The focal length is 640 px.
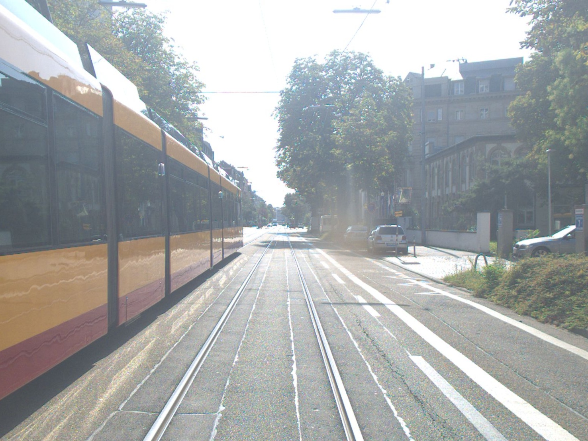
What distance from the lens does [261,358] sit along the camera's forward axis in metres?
7.18

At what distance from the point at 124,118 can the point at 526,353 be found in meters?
5.69

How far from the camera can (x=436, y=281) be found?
1897 centimetres

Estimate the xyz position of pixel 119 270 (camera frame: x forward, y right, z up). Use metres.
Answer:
(7.35, -2.01, -0.55)

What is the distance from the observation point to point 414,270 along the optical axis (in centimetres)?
2256

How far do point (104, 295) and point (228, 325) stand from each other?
2981 mm

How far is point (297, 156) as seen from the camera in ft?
203

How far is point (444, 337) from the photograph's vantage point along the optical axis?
889 centimetres

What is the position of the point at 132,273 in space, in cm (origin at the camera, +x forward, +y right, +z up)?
(804, -204, -63)

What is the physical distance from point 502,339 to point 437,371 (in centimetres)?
257

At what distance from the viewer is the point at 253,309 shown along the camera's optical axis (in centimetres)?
1097

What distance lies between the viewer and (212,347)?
7.96m

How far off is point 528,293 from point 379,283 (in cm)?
471

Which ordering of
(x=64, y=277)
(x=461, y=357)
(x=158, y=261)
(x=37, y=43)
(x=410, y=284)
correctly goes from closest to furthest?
(x=37, y=43) < (x=64, y=277) < (x=461, y=357) < (x=158, y=261) < (x=410, y=284)

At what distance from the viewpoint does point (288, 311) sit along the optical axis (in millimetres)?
10831

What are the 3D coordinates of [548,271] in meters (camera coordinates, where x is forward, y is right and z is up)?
(12.31, 4.82, -0.93)

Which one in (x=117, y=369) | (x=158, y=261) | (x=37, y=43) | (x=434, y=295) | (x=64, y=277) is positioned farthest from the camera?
(x=434, y=295)

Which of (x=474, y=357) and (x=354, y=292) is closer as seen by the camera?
(x=474, y=357)

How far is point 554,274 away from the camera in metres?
12.2

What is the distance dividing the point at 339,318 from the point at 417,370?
11.1 feet

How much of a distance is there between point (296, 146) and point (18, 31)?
177ft

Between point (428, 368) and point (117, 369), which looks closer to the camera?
point (117, 369)
